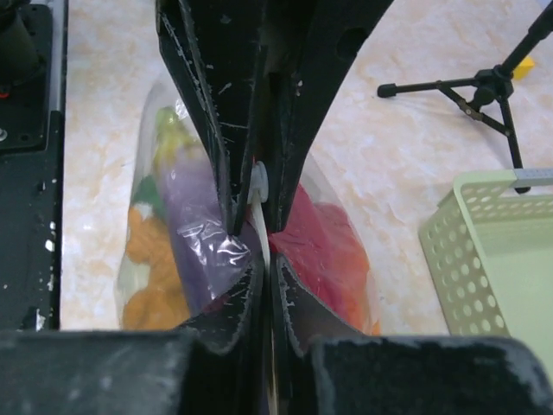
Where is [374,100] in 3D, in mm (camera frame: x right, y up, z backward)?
(117, 127, -446)

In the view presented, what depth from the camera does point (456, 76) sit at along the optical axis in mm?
489

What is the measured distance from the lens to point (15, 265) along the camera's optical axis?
0.30m

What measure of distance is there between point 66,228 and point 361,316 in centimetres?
26.8

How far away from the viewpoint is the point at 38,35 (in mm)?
402

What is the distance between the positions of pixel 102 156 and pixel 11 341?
1.182ft

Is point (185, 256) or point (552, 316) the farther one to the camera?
point (552, 316)

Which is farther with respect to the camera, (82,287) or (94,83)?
(94,83)

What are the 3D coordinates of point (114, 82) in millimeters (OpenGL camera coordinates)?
(-174, 134, -401)

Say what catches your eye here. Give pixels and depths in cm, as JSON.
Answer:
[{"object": "purple eggplant", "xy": [198, 207], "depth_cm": 15.7}]

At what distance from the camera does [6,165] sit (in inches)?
13.23

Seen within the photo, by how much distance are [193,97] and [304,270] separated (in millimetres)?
81

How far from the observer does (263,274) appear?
0.12 metres

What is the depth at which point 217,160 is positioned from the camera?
0.13 meters

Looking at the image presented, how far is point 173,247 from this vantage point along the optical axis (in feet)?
0.52

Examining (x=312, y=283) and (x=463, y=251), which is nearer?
(x=312, y=283)

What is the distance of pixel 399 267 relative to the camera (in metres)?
0.35

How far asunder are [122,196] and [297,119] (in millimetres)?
280
